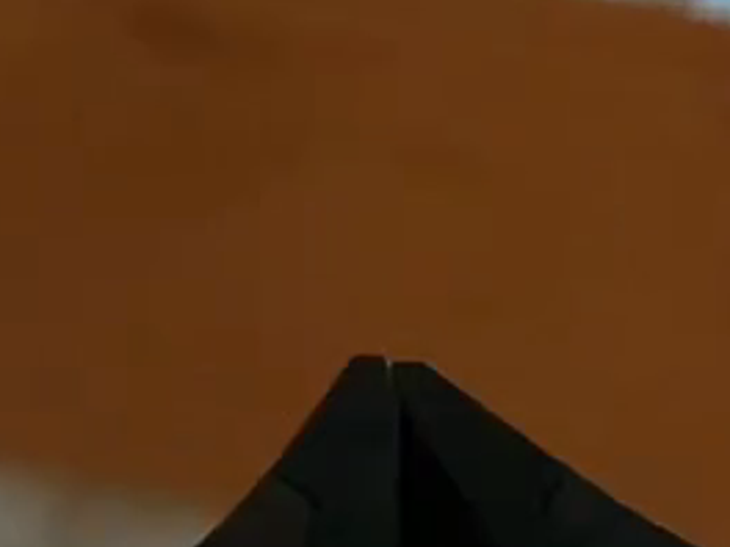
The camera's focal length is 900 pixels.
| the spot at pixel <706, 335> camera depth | 9 inches |
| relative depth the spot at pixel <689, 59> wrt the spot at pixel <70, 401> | 2 inches |
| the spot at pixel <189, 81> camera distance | 8 inches |
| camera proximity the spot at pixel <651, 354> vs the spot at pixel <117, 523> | the spot at pixel <117, 523> |
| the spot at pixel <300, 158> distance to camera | 8 inches |
